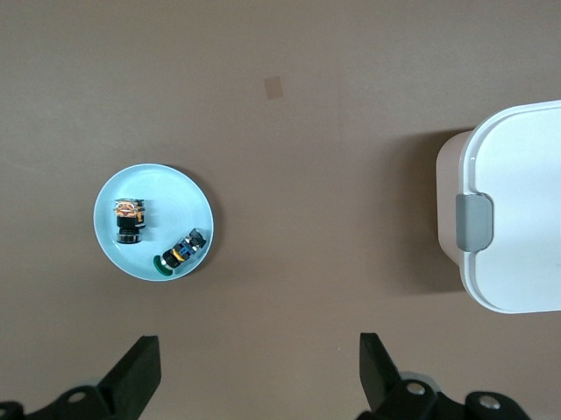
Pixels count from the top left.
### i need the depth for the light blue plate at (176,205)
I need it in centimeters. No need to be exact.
~53 cm

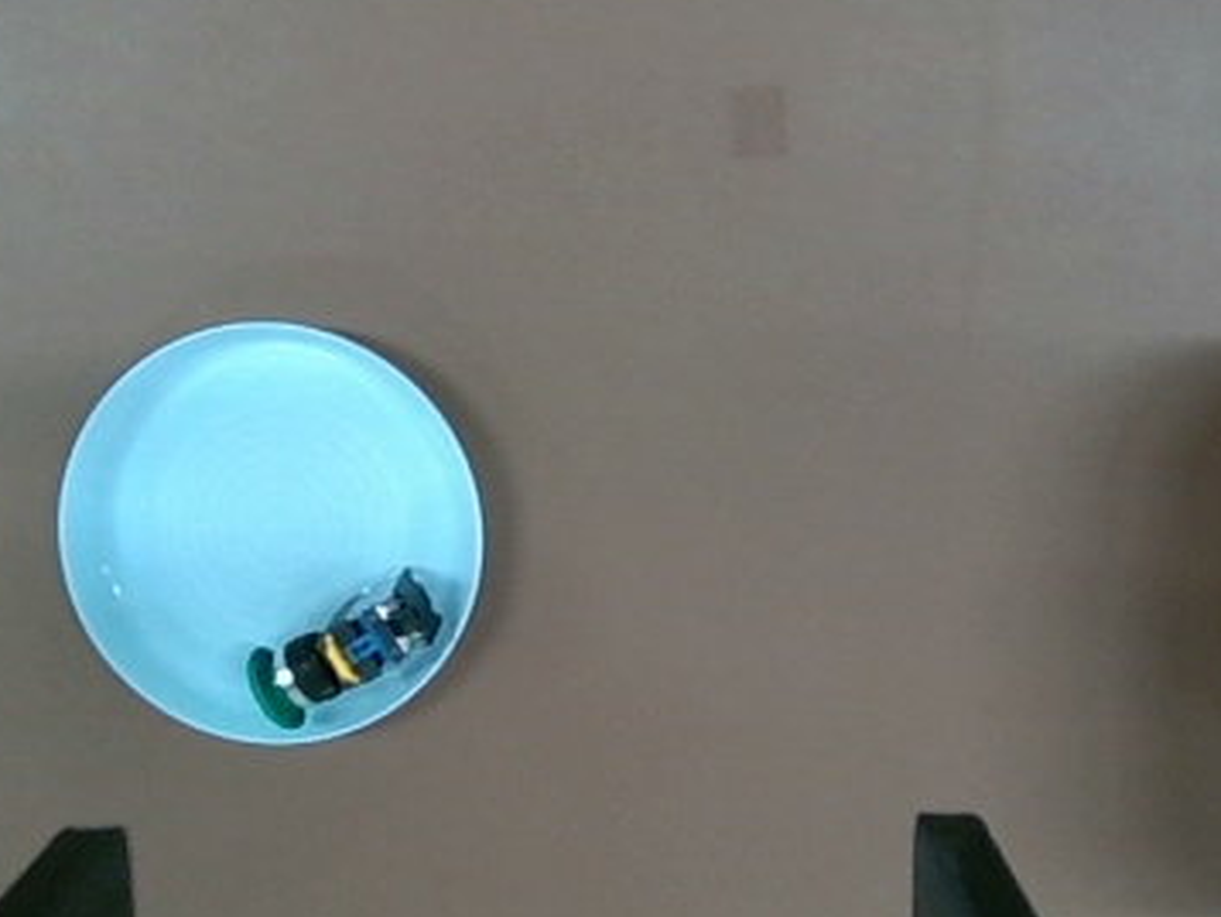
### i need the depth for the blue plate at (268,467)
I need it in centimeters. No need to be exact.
~58 cm

